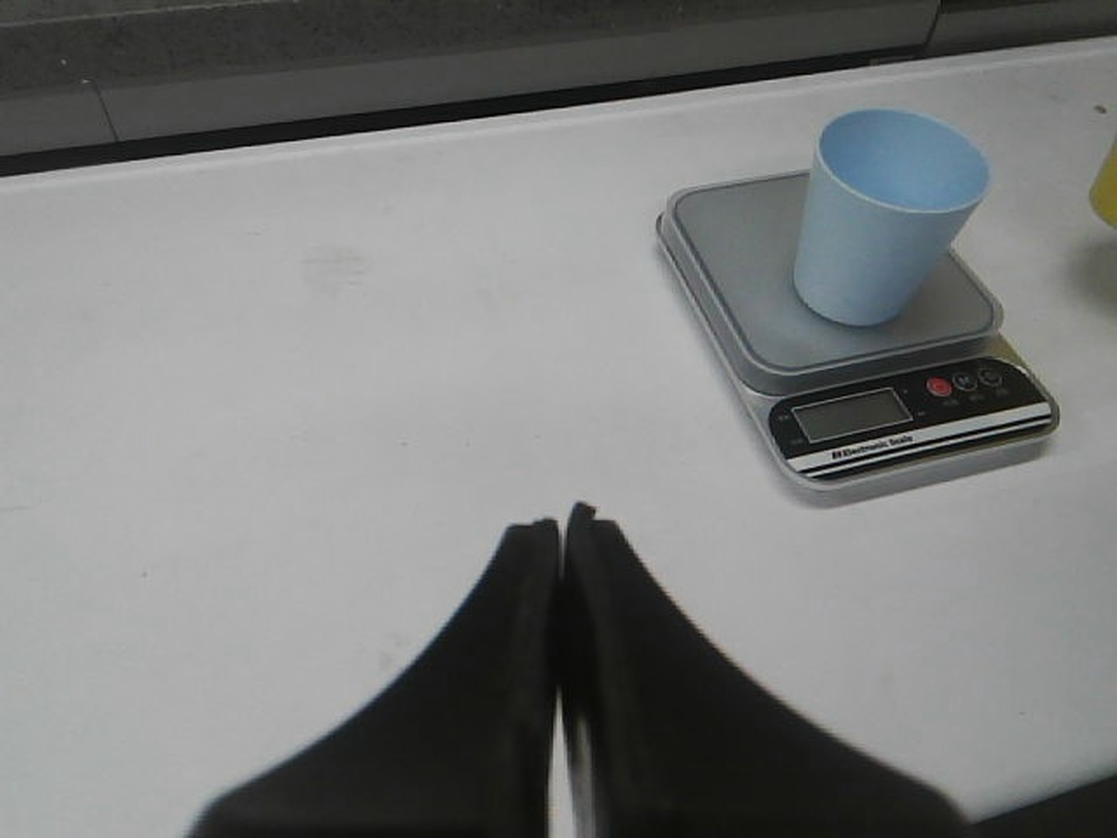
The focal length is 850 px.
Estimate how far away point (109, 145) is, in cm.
55.6
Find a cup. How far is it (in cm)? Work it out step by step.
Position in the image: (897, 182)
Endpoints: (812, 171), (940, 257)
Size in the image = √((940 − 812)² + (257 − 171)²) = 154 px
True size ≈ 6.9 cm
Distance = focal length × true size ÷ size in the image = 850 × 6.9 ÷ 154 = 38.1 cm
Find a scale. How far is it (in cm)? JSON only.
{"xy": [920, 397], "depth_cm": 42.3}
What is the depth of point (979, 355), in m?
0.44
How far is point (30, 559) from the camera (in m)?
0.38
